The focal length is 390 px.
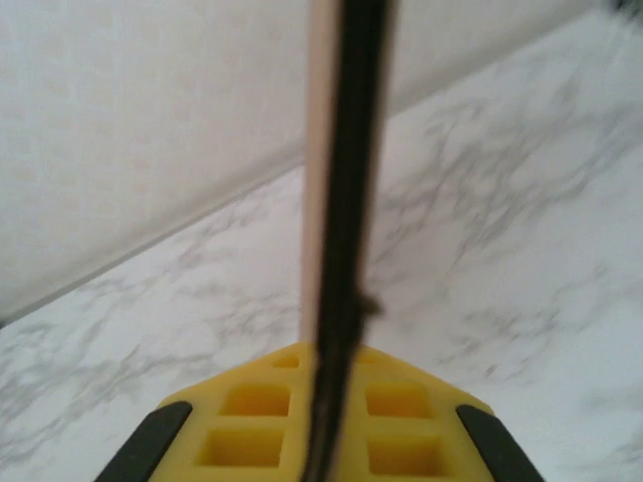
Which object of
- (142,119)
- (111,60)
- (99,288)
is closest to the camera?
(111,60)

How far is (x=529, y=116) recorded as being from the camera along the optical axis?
0.519 metres

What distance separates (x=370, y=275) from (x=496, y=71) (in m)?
0.375

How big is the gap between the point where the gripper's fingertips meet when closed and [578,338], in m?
0.364

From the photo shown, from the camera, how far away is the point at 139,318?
1.891 ft

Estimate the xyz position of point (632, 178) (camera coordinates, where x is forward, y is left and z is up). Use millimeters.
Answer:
(425, -341, 67)

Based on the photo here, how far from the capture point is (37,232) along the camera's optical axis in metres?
0.604

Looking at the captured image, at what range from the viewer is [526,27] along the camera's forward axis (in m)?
0.593

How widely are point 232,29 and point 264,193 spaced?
0.778ft

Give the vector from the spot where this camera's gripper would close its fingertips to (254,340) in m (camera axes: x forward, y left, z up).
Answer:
(0.391, 0.082, -0.096)

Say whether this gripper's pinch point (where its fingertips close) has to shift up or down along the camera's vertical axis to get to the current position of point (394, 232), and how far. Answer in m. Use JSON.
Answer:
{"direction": "up", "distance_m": 0.038}

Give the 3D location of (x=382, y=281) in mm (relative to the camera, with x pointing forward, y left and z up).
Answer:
(467, -74, -50)

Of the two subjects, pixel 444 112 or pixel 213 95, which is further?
pixel 444 112

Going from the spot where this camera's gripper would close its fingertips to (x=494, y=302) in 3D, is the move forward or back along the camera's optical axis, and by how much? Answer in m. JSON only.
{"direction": "forward", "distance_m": 0.312}

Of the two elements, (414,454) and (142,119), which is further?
(142,119)

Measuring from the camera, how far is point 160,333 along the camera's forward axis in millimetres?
546

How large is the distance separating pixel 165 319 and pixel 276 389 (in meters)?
0.537

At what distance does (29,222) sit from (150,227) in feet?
0.554

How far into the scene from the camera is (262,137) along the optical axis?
1.965 ft

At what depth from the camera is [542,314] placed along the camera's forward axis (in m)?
0.385

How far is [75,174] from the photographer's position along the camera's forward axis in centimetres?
54.9

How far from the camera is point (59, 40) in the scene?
1.391 ft

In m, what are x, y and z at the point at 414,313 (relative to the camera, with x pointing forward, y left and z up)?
(0.433, -0.104, -0.082)

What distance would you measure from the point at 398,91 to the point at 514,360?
0.425m

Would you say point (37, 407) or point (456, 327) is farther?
point (37, 407)

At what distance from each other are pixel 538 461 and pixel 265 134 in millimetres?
513

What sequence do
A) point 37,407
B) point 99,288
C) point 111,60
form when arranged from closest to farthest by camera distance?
point 111,60, point 37,407, point 99,288
